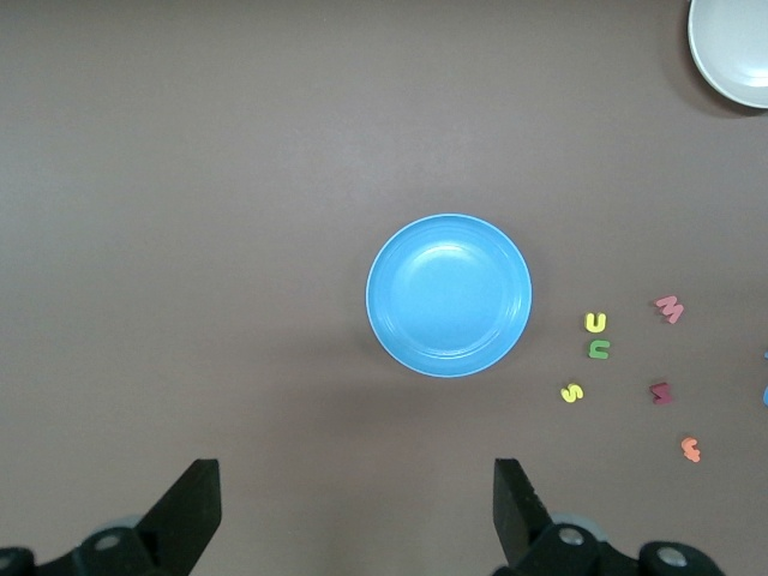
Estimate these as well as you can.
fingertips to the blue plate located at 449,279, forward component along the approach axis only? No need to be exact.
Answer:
The blue plate located at 449,279: 16 inches.
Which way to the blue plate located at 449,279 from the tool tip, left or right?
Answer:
Hmm, right.
